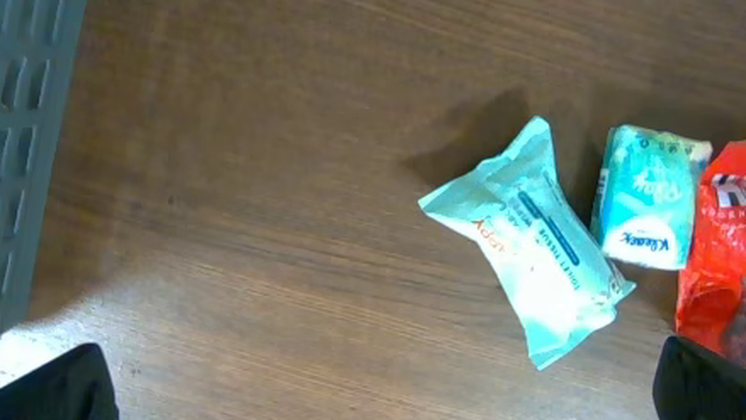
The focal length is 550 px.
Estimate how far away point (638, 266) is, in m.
0.34
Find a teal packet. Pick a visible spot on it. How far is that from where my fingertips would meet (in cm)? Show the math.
Where the fingertips would meet: at (382, 371), depth ≈ 9.5 cm
Teal packet: at (500, 206), depth ≈ 30.2 cm
Ahead = object depth - fingertip depth = 30.2 - 9.5 = 20.7 cm
Right of the fingertips ≈ 6.2 cm
Down from the fingertips ≈ -1.7 cm
Distance = √(ahead² + right² + down²) = √(20.7² + 6.2² + (-1.7)²) = 21.7 cm
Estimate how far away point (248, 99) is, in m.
0.34
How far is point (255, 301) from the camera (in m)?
0.35
